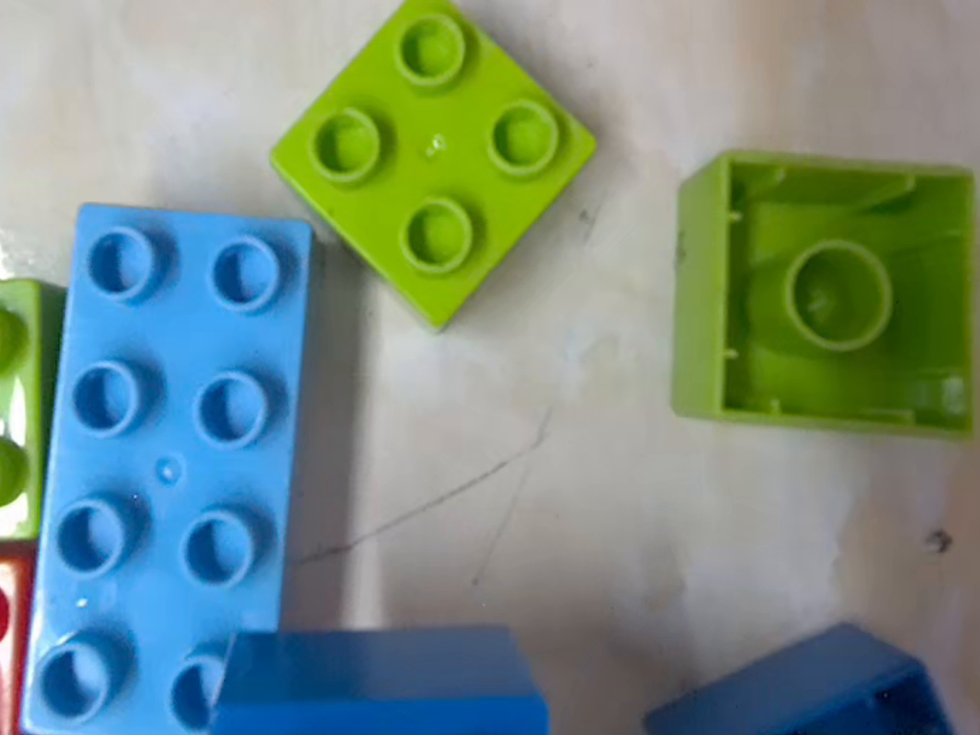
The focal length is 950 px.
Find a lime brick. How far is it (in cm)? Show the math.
Pixel: (431, 152)
Edge pixels: (350, 245), (515, 63)
Span in the image = √((515 − 350)² + (245 − 63)²) = 246 px
True span ≈ 3.1 cm
Distance = focal length × true span ÷ span in the image = 950 × 3.1 ÷ 246 = 12.0 cm
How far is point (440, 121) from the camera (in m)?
0.126
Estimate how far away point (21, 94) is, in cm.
14.9
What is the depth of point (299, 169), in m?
0.126
